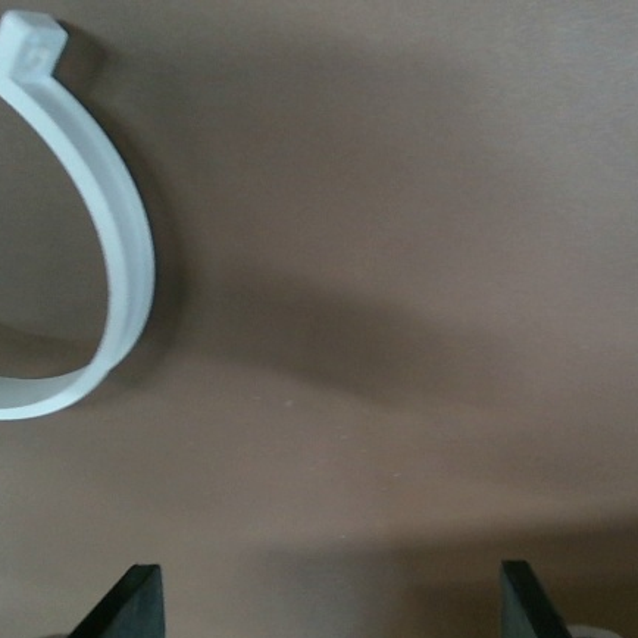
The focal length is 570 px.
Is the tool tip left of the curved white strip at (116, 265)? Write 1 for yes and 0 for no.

0

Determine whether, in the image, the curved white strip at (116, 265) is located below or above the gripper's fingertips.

above

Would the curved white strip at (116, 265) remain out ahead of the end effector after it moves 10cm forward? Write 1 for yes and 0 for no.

0

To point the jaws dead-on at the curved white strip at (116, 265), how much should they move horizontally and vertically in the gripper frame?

left: 8.6cm, then up: 9.3cm

